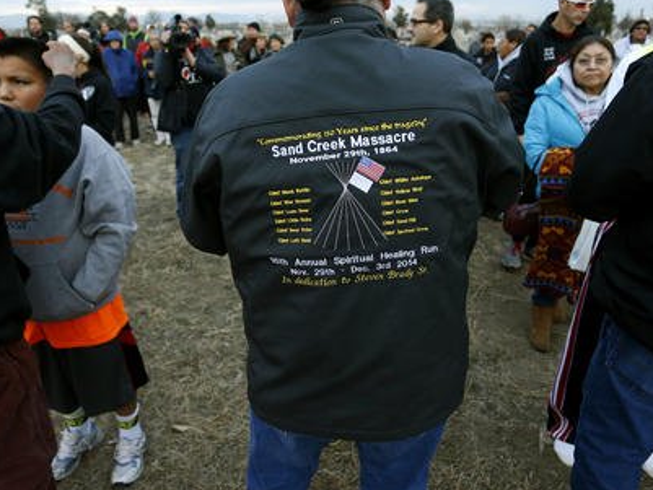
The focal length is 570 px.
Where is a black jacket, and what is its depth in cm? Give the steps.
Location: (350, 220)
Opposite edges: (347, 5), (354, 438)
Size in the image = sqrt((354 - 347)**2 + (438 - 5)**2) = 433 px
True size ~ 84.3 cm
Distance from the camera = focal length * true size / size in the image = 570 * 84.3 / 433 = 111.0 cm
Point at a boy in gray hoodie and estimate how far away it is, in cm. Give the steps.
Location: (75, 279)
Opposite edges: (33, 41), (114, 484)
Size in the image = sqrt((114 - 33)**2 + (484 - 41)**2) = 450 px
True size ~ 131.3 cm
Distance from the camera = focal length * true size / size in the image = 570 * 131.3 / 450 = 166.3 cm
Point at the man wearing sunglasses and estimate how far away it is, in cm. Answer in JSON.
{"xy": [543, 67], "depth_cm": 300.2}
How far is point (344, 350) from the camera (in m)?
1.11
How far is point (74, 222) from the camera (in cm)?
162.6
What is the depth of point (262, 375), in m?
1.20
